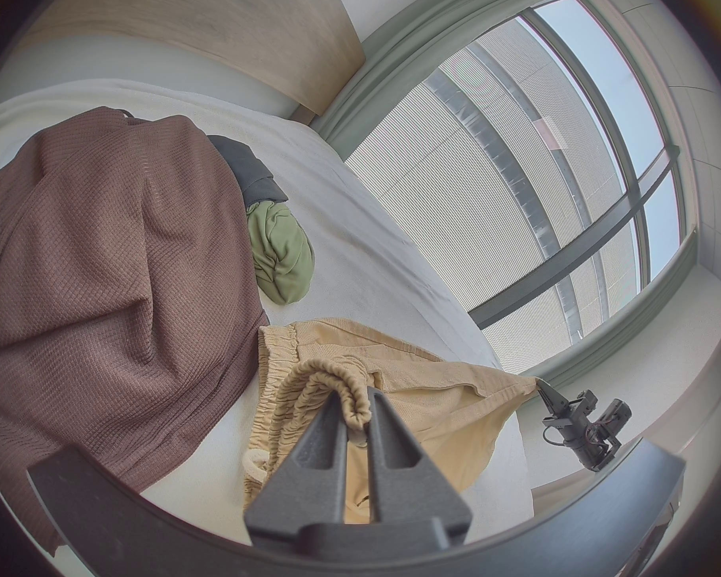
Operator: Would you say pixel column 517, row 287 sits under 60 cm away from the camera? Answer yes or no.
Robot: no
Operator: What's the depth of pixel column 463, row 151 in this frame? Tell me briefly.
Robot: About 91.8 cm from the camera.
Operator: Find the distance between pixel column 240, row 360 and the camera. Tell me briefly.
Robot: It's roughly 14.4 cm from the lens.
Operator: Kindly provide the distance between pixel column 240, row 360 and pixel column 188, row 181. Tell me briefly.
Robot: The distance is about 15.5 cm.
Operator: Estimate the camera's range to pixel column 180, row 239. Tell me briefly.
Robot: Maybe 11.4 cm.
